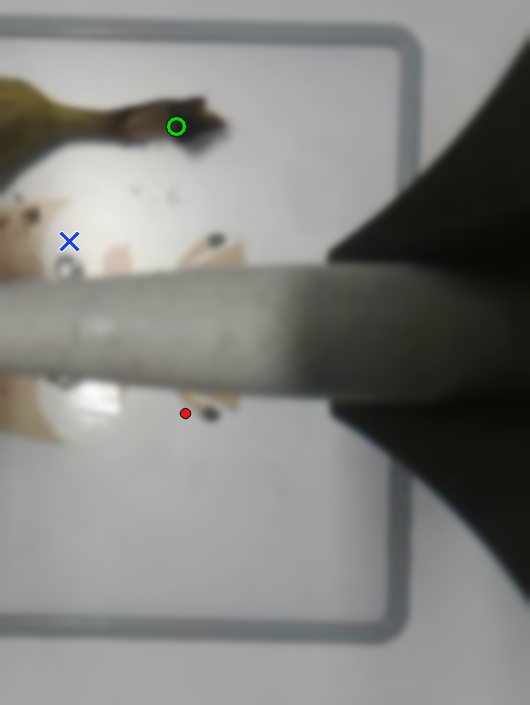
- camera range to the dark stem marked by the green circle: 9.3 inches
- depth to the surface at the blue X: 9.9 inches
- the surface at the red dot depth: 10.1 inches
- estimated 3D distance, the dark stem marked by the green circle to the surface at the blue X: 2.2 inches
